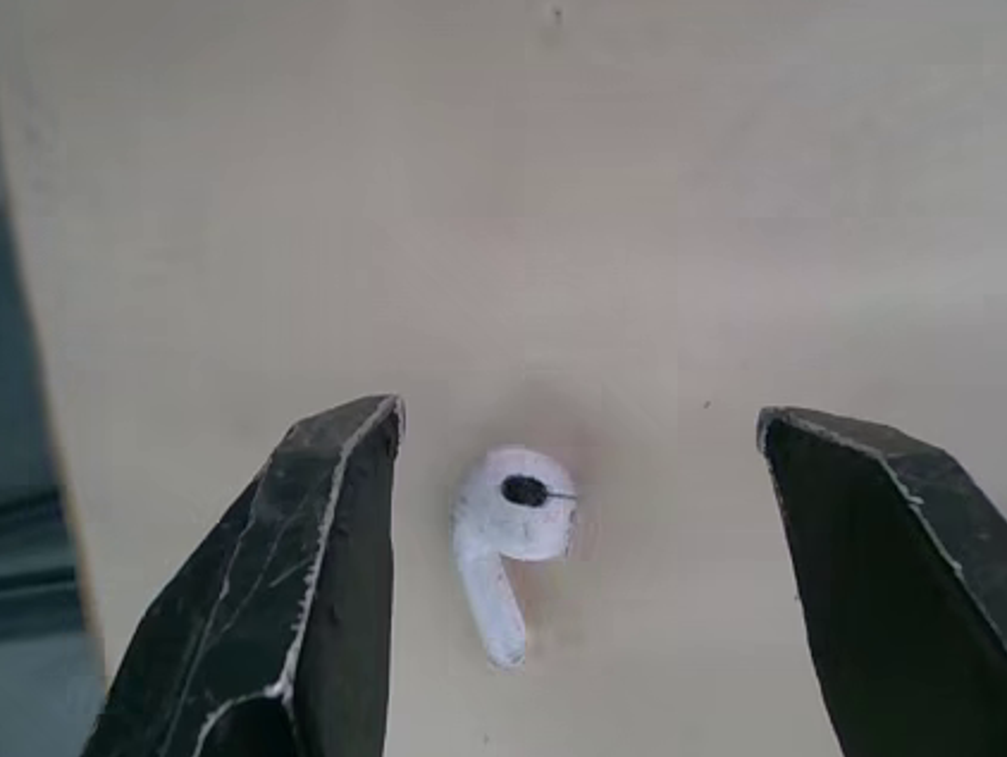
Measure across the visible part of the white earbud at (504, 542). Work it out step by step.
Actual size ≈ 2.3 cm
Endpoints: (474, 617), (539, 455)
Apparent size = sqrt((539 - 474)^2 + (617 - 455)^2) = 175 px
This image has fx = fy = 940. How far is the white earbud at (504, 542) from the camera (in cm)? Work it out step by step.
Depth = focal length * actual size / apparent size = 940 * 2.3 / 175 = 12.4 cm
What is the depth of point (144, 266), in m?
0.121
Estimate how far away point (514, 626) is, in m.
0.120
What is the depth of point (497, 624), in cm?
12.0
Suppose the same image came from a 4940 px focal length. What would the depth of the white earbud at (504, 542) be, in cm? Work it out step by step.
Depth = focal length * actual size / apparent size = 4940 * 2.3 / 175 = 64.9 cm
